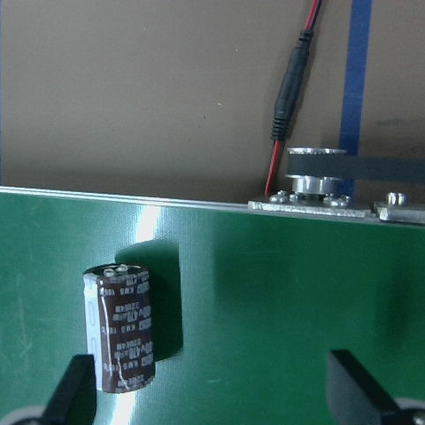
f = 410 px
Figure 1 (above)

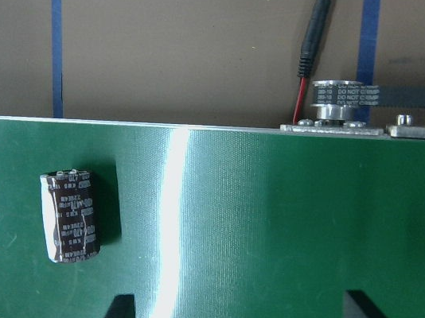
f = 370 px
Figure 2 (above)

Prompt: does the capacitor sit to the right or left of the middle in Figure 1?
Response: Left

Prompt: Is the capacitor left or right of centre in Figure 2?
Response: Left

